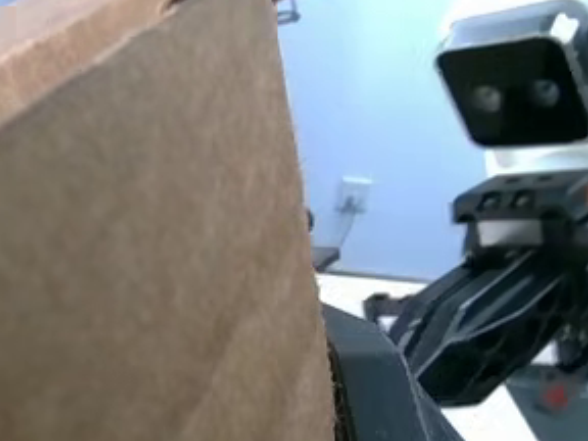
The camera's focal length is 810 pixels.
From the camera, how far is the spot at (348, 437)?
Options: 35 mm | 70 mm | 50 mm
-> 70 mm
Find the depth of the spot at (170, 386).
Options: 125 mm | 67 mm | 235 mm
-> 67 mm
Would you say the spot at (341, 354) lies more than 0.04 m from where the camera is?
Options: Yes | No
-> Yes
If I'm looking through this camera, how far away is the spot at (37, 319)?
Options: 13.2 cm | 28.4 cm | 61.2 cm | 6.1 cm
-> 6.1 cm
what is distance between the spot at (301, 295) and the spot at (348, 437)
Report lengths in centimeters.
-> 1.3 cm
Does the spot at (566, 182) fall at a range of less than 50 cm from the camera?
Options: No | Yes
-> Yes
